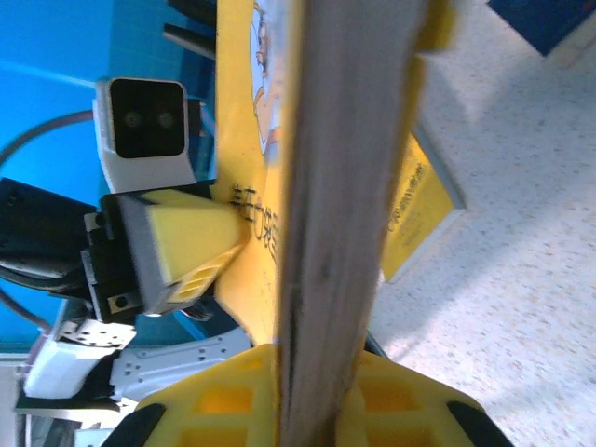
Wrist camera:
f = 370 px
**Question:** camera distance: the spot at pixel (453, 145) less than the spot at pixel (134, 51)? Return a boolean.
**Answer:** True

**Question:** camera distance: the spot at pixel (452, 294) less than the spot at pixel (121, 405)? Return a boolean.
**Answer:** True

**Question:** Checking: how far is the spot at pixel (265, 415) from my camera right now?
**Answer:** 60 mm.

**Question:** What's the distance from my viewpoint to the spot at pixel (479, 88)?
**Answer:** 371 mm.

